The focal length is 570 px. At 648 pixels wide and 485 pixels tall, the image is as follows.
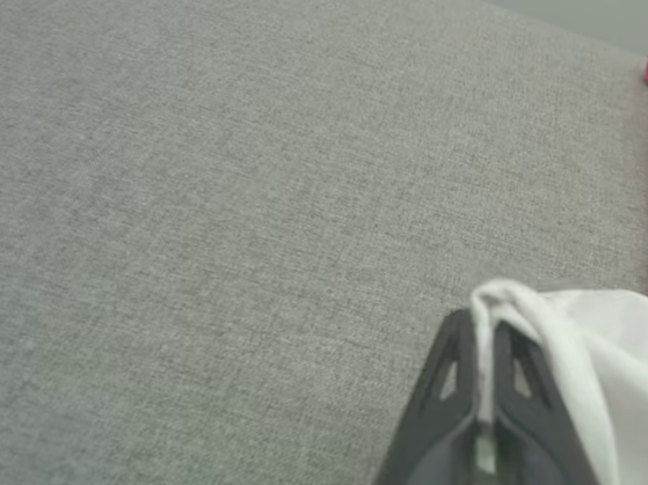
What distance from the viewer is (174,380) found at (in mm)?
155

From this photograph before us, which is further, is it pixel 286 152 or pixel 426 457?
pixel 286 152

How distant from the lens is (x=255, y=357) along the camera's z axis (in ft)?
0.524

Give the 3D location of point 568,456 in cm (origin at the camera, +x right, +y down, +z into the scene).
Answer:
(3.0, 2.7, 6.4)

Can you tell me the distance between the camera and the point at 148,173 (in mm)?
206

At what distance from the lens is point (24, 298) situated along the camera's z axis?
171 millimetres

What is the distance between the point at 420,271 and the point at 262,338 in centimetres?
5.4

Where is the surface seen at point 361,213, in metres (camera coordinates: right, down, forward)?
(0.013, -0.010, 0.198)

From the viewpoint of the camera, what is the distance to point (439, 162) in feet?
0.719

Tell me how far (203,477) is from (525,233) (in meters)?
0.130

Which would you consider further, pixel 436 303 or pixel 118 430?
pixel 436 303

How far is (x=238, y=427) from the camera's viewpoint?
0.481 feet

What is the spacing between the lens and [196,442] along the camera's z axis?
0.473 ft

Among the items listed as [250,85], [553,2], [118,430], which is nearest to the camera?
[118,430]

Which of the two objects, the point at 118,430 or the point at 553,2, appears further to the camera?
the point at 553,2

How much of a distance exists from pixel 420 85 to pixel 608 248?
0.114 meters

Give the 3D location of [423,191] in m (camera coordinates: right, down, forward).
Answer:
(0.036, -0.019, 0.207)

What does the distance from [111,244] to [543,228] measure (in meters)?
0.141

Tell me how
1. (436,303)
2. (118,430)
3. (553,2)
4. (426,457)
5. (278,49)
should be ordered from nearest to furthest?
(426,457)
(118,430)
(436,303)
(278,49)
(553,2)

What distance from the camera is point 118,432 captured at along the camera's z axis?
0.479 ft

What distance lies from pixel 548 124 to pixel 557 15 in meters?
0.387

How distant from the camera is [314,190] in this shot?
204 mm

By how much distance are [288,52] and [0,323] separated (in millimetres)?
160
